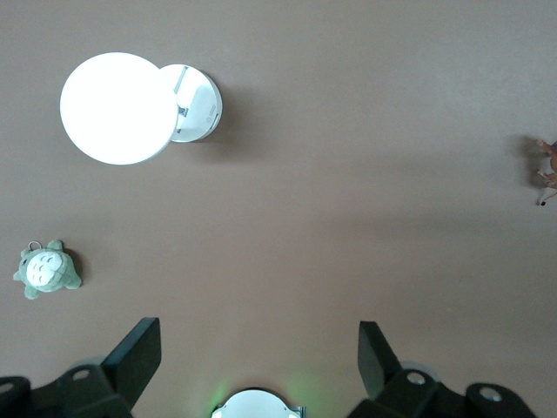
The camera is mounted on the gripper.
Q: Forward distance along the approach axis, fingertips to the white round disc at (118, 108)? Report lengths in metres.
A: 0.198 metres
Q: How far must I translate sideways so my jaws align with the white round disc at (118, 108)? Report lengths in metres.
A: Left: 0.159 metres
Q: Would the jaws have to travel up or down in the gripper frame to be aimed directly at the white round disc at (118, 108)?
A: Up
